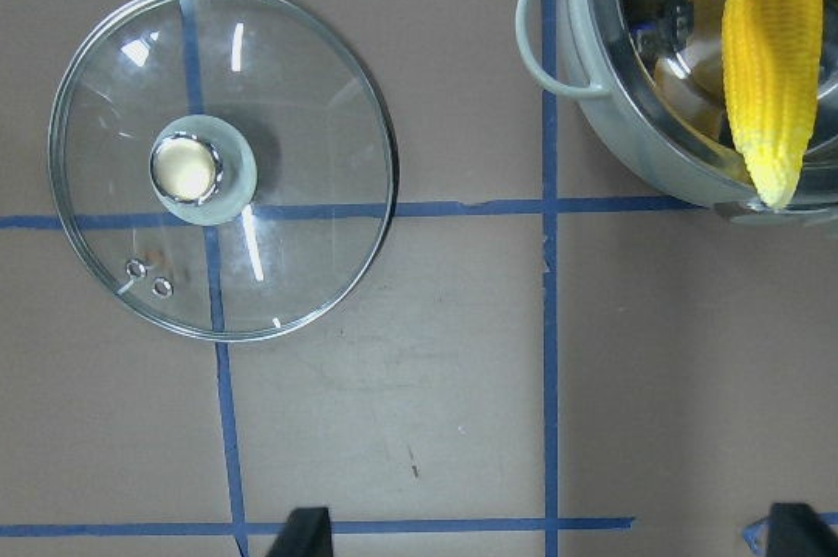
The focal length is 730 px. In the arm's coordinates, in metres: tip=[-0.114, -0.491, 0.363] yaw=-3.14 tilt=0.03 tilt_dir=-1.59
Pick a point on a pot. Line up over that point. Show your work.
Pot: pixel (685, 157)
Going straight down, the gripper lands at: (523, 311)
Error right in the image ≈ 0.079 m
Error up in the image ≈ 0.095 m
Image right, in the arm's axes = (cos(yaw), sin(yaw)) = (cos(-3.14), sin(-3.14)) = (-1.000, -0.002)
Image up, in the arm's axes = (-sin(yaw), cos(yaw)) = (0.002, -1.000)
Move = error right * image right + error up * image up = 0.079 * (-1.000, -0.002) + 0.095 * (0.002, -1.000) = (-0.079, -0.095) m
New position = tip + move = (-0.114, -0.491) + (-0.079, -0.095) = (-0.193, -0.586) m
Distance to move = sqrt((-0.079)^2 + (-0.095)^2) = 0.124 m
Lined up before moving (within 0.02 m)? 0.124 >= 0.02, so no
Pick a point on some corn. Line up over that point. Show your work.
Corn: pixel (773, 19)
Going straight down, the gripper lands at: (523, 311)
Error right in the image ≈ 0.111 m
Error up in the image ≈ 0.153 m
Image right, in the arm's axes = (cos(yaw), sin(yaw)) = (cos(-3.14), sin(-3.14)) = (-1.000, -0.002)
Image up, in the arm's axes = (-sin(yaw), cos(yaw)) = (0.002, -1.000)
Move = error right * image right + error up * image up = 0.111 * (-1.000, -0.002) + 0.153 * (0.002, -1.000) = (-0.111, -0.153) m
New position = tip + move = (-0.114, -0.491) + (-0.111, -0.153) = (-0.225, -0.644) m
Distance to move = sqrt((-0.111)^2 + (-0.153)^2) = 0.189 m
Lined up before moving (within 0.02 m)? 0.189 >= 0.02, so no
